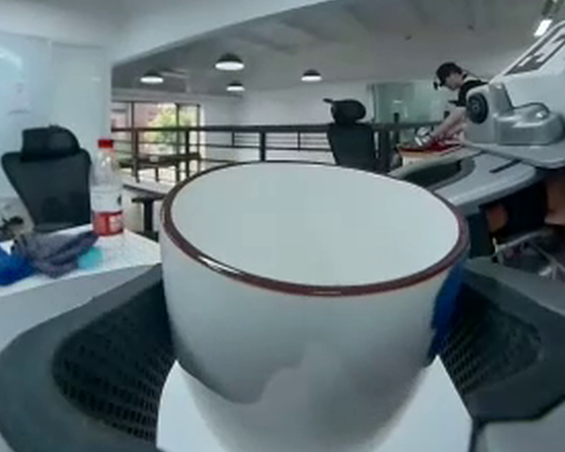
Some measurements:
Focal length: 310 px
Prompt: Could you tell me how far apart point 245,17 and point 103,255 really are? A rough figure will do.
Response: Looks like 10ft.

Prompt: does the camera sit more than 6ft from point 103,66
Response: yes

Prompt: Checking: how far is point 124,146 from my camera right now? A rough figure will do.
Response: I'd estimate 17ft.

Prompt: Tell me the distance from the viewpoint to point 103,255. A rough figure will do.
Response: It's 2ft away.

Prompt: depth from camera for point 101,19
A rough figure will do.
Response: Roughly 13ft from the viewpoint.

